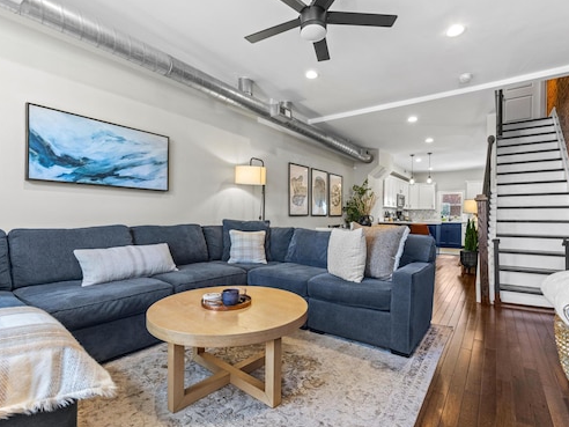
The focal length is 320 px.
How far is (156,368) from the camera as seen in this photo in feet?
6.87

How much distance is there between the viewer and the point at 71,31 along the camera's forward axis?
8.01 ft

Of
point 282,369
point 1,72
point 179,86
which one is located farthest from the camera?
point 179,86

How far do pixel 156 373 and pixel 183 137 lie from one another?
2678 mm

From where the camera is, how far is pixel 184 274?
2.81m

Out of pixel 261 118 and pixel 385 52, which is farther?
pixel 261 118

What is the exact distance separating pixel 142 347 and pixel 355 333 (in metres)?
1.61

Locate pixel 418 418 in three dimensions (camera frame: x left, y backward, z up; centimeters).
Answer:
(-68, -158, -104)

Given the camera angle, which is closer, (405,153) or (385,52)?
(385,52)

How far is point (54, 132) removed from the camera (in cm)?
281

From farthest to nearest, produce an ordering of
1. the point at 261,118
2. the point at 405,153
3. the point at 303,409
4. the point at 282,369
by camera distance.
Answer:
the point at 405,153 → the point at 261,118 → the point at 282,369 → the point at 303,409

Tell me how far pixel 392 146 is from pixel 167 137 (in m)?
5.25

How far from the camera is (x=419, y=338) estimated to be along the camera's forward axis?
2.43m

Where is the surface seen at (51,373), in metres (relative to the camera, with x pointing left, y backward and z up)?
(0.93, -1.29, -0.64)

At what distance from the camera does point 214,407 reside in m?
1.67

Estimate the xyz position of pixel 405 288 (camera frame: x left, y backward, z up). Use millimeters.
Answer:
(-859, -2198, -533)

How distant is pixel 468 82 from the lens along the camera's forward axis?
12.5 feet

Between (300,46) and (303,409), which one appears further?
(300,46)

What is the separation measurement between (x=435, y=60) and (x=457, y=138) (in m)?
3.65

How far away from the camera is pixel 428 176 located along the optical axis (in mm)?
10725

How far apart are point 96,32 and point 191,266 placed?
6.97ft

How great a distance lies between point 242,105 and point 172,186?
4.22ft

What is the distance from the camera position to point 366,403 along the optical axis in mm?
1696
